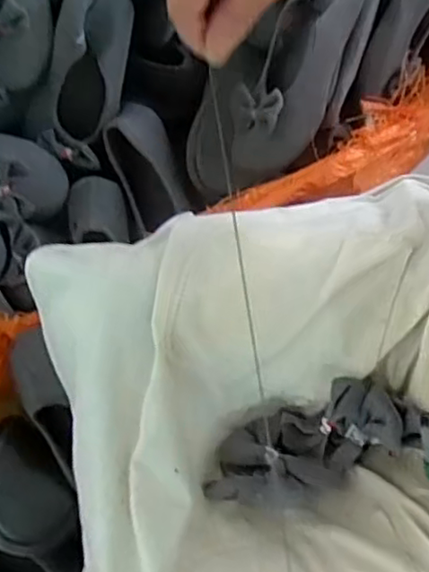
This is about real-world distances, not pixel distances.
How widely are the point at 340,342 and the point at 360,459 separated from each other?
3.76 inches

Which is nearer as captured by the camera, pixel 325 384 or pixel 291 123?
pixel 325 384

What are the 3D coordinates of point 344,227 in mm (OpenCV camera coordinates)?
(97, -44, 460)

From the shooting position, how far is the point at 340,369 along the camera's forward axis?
43.9cm

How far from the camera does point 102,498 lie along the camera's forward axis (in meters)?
0.41

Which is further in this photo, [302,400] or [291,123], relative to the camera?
[291,123]

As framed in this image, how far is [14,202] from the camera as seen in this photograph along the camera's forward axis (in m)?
0.71

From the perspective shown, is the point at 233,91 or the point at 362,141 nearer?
the point at 362,141

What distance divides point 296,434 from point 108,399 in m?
0.13

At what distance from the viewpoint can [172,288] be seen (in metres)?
0.44

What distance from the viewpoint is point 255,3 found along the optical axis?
0.36m

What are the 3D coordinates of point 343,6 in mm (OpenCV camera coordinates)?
(130, -281, 617)

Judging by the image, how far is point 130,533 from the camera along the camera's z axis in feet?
1.33

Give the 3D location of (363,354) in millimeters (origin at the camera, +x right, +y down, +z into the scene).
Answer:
(105, 48, 437)

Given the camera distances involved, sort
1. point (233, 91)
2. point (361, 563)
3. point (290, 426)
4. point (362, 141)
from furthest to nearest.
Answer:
point (233, 91), point (362, 141), point (290, 426), point (361, 563)

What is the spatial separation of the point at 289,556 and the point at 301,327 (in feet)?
0.49

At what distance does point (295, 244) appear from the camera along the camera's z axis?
45.2cm

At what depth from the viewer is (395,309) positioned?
16.97 inches

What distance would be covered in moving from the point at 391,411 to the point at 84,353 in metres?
0.21

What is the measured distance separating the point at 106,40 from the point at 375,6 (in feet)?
0.95

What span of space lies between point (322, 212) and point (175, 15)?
0.19 m

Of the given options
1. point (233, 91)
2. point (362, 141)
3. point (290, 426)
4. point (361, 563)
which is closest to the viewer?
point (361, 563)

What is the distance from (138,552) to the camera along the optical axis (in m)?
0.40
